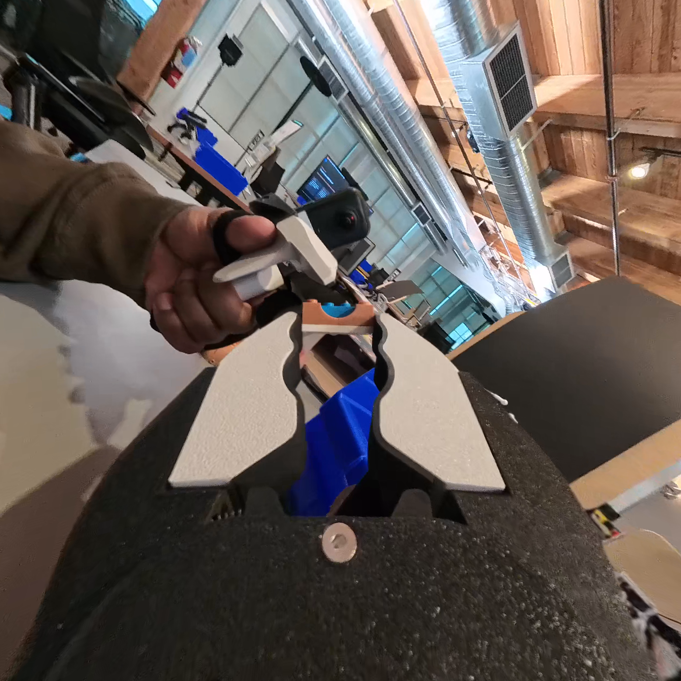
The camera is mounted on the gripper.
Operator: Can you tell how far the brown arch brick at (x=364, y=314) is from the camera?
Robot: Roughly 13.1 cm.
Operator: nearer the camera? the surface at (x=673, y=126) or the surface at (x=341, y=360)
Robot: The surface at (x=341, y=360).
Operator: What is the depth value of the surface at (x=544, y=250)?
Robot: Roughly 389.0 cm.
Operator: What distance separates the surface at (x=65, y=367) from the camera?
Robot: Roughly 21.3 cm.
